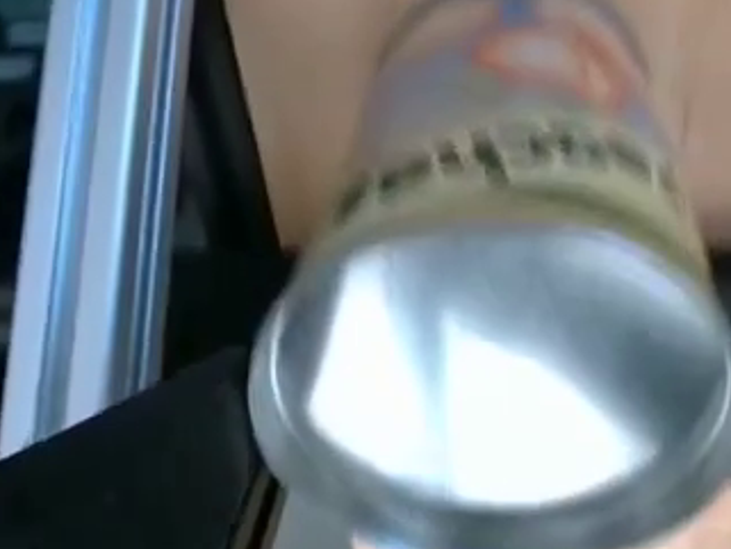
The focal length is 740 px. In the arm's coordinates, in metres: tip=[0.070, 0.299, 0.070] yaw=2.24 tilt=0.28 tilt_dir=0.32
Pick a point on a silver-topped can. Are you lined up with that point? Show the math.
Silver-topped can: at (502, 379)
Going straight down, the gripper lands at: (537, 368)
Offset right in the image ≈ -0.005 m
Offset up in the image ≈ 0.004 m
Image right, in the arm's axes = (cos(yaw), sin(yaw)) = (cos(2.24), sin(2.24)) = (-0.620, 0.784)
Image up, in the arm's axes = (-sin(yaw), cos(yaw)) = (-0.784, -0.620)
Move = offset right × image right + offset up × image up = -0.005 × (-0.620, 0.784) + 0.004 × (-0.784, -0.620) = (0.000, -0.006) m
New position = tip + move = (0.070, 0.299) + (0.000, -0.006) = (0.070, 0.293) m
Length of the move = √(0.000² + (-0.006)²) = 0.006 m
Lined up (within 0.02 m)? 0.006 < 0.02, so yes
